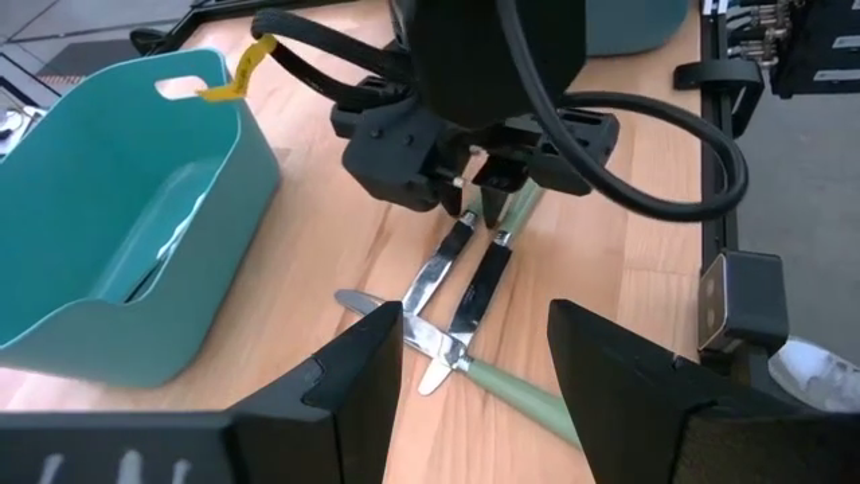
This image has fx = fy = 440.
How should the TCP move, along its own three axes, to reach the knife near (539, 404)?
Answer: 5.2 cm right / 11.8 cm down / 11.2 cm forward.
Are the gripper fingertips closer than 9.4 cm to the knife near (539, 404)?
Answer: No.
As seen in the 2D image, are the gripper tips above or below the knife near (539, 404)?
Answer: Above.
